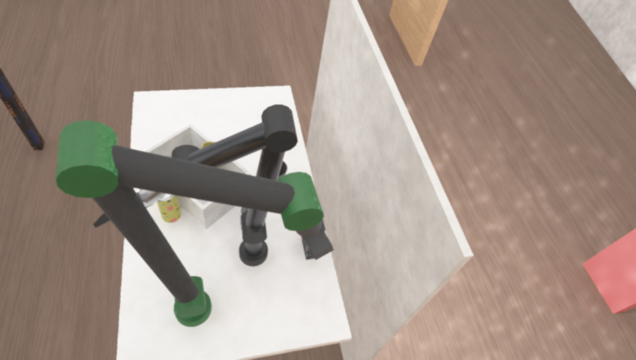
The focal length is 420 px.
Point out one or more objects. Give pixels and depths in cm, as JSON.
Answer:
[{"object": "jar", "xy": [169, 208], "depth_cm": 127.6}]

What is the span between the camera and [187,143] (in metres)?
1.483

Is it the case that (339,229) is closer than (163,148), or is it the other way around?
(163,148)

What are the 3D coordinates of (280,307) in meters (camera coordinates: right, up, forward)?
(-0.110, -0.377, 1.230)

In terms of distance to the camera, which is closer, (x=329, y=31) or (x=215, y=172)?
(x=215, y=172)

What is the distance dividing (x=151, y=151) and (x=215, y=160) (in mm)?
582

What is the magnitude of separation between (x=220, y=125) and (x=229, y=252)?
0.547 meters

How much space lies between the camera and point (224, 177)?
0.692 metres

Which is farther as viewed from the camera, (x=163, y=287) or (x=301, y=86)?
(x=301, y=86)

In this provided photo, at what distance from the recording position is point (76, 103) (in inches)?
98.02

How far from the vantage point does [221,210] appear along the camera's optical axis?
135.2cm

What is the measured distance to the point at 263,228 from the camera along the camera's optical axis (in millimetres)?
1157

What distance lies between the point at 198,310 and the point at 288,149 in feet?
1.747

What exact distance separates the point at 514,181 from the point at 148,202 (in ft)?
7.500

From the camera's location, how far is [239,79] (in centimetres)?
279.6

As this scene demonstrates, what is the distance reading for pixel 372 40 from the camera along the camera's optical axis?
1.197 metres

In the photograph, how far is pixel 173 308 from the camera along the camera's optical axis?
115.7 centimetres

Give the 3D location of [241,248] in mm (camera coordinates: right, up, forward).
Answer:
(-236, -213, 1287)
